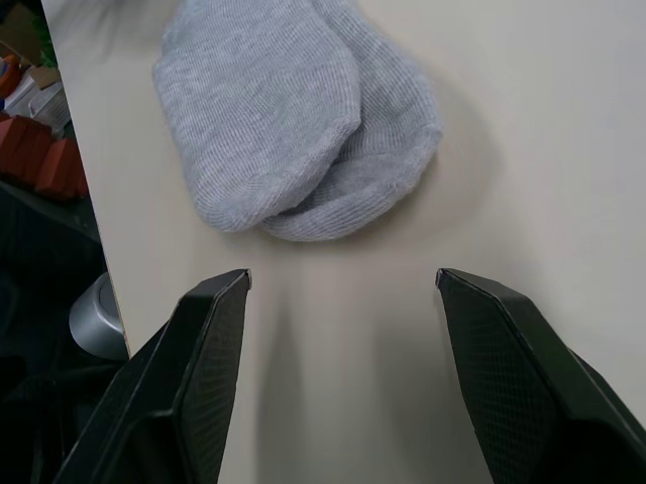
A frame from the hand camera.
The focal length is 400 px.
Relative to the camera, is the spot at (164, 103) farther off than the spot at (430, 337)? Return JSON.
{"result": true}

Report the point-to-point distance between the spot at (528, 365) and the spot at (430, 337). Measure in millimeters. Return JSON.
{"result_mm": 46}

Depth of the spot at (570, 259) from the viewer, in millimeters? Return JSON.
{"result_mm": 99}

Between the spot at (421, 371) and the spot at (528, 365), which is nearer the lens? Return JSON.
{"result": "spot at (528, 365)"}

What distance is the spot at (388, 163) from the camera at, in millimeters? Return JSON.
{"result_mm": 120}

